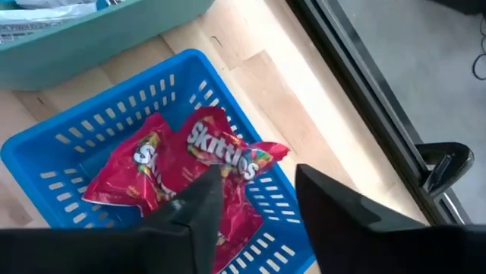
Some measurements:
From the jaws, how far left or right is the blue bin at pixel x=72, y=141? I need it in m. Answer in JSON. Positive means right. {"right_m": -0.109}
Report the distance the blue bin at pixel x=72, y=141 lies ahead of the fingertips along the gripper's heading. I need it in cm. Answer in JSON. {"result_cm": 3.7}
